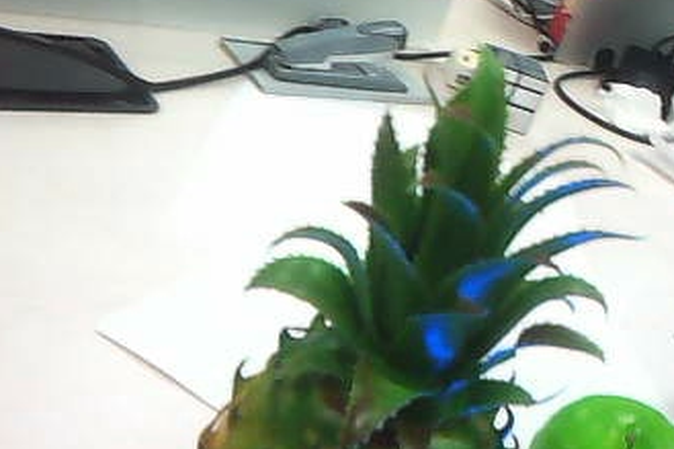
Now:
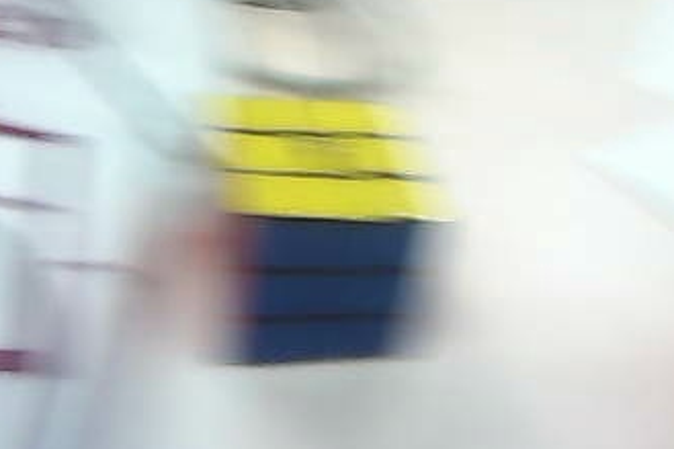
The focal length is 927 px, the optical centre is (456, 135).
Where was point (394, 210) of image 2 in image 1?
out of view
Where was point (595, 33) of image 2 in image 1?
[128, 187]
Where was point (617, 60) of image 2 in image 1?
[148, 214]
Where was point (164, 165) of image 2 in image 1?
out of view
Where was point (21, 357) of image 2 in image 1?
out of view
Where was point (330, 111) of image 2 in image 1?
out of view
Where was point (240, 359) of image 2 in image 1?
out of view
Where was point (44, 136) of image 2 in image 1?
out of view
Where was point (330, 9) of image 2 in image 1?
out of view
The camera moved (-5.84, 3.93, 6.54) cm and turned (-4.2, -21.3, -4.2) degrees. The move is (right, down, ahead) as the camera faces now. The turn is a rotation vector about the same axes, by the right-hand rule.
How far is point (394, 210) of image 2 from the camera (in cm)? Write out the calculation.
In image 1: out of view, so can't triangulate
Estimated depth ≈ 25.7 cm
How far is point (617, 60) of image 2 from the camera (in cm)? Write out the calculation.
In image 1: (148, 214)
Lens distortion: small
With the camera's turn undone = (148, 214) rotated by (4.2, 21.3, 4.2) degrees = (501, 134)
Shift in x = 501 - 617 = -116 px
Pixels from centre = 501 - 456 = 45 px
Depth = (focal length × move right - pixels from centre × move ahead) / shift = (927 × (-5.84) - 45 × 6.54) / (-116) = (-5413.68 - 294.3) / (-116) = -5707.98 / (-116) = 49.2 cm
